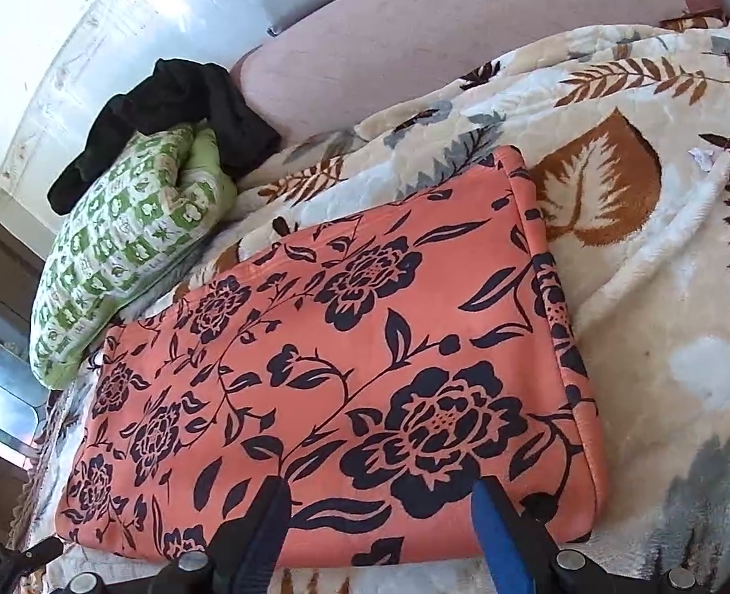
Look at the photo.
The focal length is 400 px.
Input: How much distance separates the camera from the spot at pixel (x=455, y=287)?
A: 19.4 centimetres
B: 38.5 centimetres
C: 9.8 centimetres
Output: A
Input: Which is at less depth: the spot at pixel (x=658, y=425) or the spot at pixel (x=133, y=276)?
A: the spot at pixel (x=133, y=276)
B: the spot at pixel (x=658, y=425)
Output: B
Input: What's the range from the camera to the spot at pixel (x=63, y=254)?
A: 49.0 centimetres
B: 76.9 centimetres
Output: A
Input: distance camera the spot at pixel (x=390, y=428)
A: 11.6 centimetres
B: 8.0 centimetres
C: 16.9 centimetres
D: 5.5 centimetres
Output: C
